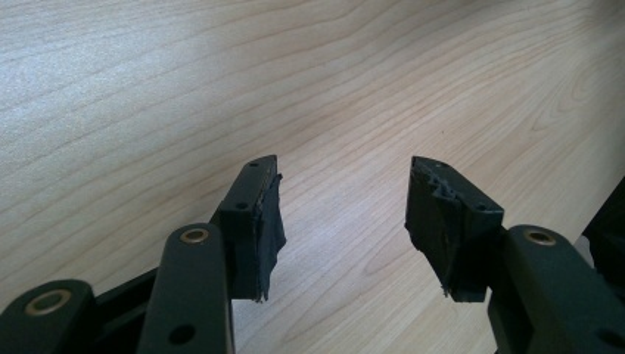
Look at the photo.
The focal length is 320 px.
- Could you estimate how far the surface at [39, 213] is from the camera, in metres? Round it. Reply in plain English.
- Its depth is about 0.09m.
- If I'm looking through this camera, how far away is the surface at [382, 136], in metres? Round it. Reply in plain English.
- Roughly 0.16m from the viewpoint.
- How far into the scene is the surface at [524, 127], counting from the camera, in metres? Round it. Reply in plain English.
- It's 0.24m away.
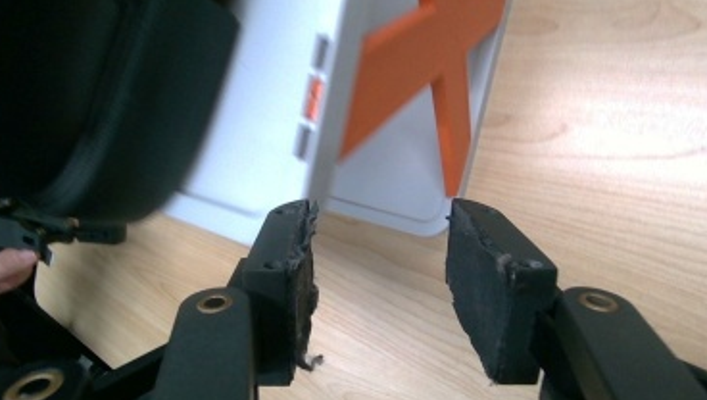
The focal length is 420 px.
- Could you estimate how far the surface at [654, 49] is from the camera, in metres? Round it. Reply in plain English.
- Its depth is about 0.22m.
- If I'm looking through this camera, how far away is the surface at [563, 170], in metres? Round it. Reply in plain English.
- Roughly 0.24m from the viewpoint.
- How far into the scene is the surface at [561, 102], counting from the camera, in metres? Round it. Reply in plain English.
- It's 0.25m away.
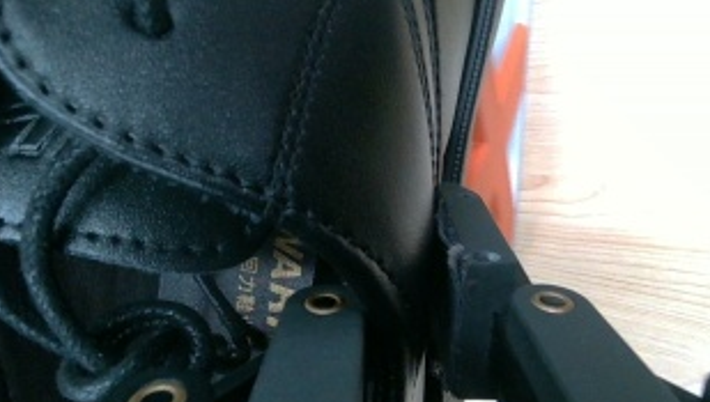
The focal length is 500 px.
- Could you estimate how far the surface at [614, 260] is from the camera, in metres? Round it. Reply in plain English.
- Its depth is about 0.29m.
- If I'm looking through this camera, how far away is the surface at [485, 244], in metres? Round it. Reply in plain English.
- Roughly 0.08m from the viewpoint.
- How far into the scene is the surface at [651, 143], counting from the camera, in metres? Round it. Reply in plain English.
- It's 0.27m away.
